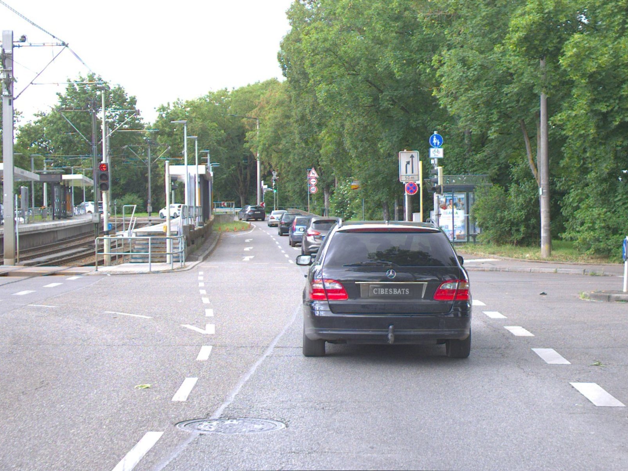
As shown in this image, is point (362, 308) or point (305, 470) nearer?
point (305, 470)

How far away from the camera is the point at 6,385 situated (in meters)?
12.2

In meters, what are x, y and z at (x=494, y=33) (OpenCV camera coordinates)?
(5.90, -6.55, 43.87)

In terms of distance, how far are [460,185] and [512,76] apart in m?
8.11

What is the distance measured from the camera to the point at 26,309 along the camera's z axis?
21424 millimetres

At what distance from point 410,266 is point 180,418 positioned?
3513mm

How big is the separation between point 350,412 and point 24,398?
9.07 feet

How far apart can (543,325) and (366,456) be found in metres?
10.7

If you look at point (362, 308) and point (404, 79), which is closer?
point (362, 308)

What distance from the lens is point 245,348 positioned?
15.5m

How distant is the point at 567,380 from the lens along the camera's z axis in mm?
12977

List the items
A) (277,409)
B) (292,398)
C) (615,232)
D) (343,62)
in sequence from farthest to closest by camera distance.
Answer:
1. (343,62)
2. (615,232)
3. (292,398)
4. (277,409)

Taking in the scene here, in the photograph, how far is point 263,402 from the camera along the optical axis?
11.2 meters

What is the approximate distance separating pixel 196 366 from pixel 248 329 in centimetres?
434

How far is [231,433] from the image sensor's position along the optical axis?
31.8 feet

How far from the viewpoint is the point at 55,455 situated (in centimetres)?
864

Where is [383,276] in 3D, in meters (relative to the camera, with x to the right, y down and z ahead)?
(0.67, 0.39, 13.03)

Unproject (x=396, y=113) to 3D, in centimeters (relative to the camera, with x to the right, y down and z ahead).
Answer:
(377, -554, 6154)

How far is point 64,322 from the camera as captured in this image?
19107mm

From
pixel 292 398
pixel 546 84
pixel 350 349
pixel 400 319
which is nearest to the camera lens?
pixel 292 398

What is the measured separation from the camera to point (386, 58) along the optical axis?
191 ft

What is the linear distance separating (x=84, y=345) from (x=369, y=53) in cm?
4309

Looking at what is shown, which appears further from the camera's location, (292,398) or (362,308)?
(362,308)
